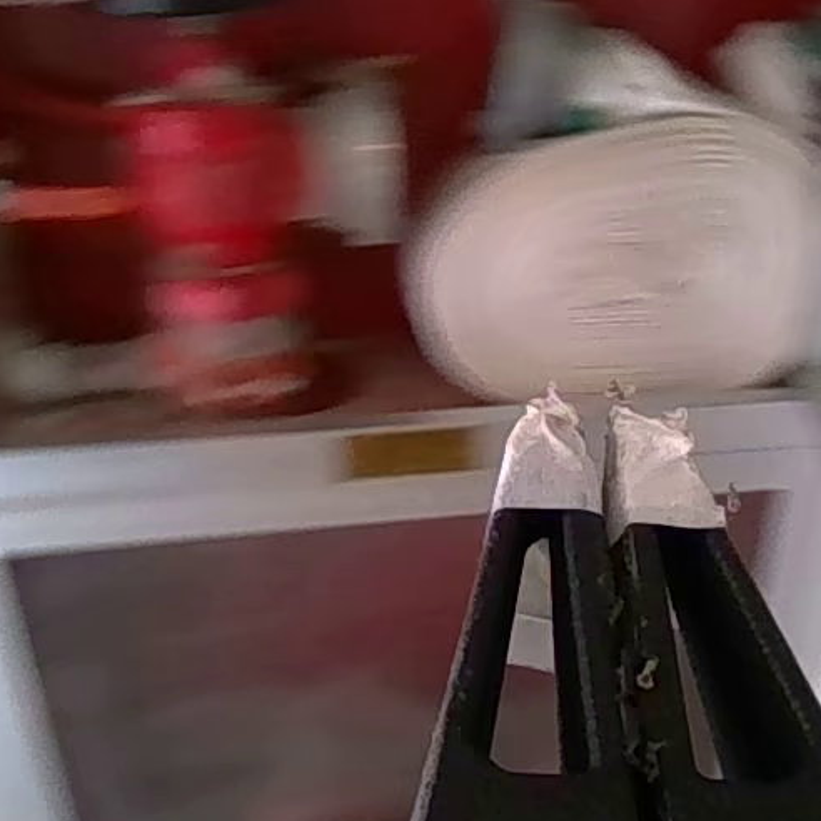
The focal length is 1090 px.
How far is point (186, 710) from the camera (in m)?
0.817
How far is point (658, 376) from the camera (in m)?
0.763
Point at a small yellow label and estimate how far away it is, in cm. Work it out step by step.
Location: (392, 453)
Edges: (346, 457), (474, 448)
Apparent size = √((474 − 346)² + (457 − 448)²) = 128 px
True size ≈ 8.6 cm
Distance from the camera = focal length × true size ÷ apparent size = 1090 × 8.6 ÷ 128 = 73.2 cm
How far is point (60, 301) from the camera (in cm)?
74.3
